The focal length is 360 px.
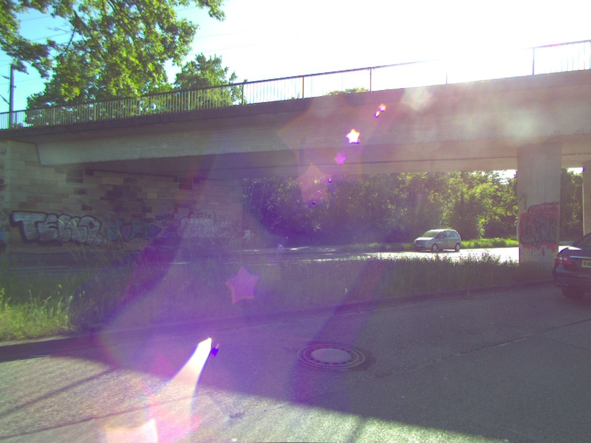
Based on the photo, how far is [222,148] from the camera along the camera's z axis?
15.9 m

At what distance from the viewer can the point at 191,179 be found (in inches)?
912

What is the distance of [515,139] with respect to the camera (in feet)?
43.4

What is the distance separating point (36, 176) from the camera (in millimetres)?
19082

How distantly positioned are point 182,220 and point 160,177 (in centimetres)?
285

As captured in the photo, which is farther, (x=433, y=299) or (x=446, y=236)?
(x=446, y=236)

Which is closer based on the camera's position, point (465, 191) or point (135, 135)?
point (135, 135)

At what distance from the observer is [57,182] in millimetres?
19492

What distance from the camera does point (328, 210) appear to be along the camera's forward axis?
35.1m

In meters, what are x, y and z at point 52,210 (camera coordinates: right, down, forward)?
(-12.96, -0.54, 19.38)

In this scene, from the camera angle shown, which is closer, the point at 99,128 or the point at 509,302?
the point at 509,302

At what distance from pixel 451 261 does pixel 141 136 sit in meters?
14.3

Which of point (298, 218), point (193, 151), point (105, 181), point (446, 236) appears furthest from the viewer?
point (298, 218)

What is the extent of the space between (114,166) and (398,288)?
18.4 meters

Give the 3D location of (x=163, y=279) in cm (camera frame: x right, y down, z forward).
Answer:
(-257, 109, 709)

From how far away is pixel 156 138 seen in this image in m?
16.9

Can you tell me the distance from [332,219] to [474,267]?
25765 millimetres

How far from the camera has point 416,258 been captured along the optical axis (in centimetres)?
1004

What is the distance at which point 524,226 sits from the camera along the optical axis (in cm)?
1353

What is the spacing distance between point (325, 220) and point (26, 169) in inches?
912

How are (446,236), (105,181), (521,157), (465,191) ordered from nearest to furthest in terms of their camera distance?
(521,157)
(105,181)
(446,236)
(465,191)

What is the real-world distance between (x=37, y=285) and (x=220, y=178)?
18.3 meters

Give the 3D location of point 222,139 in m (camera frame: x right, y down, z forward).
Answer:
(-3.16, -3.42, 15.84)
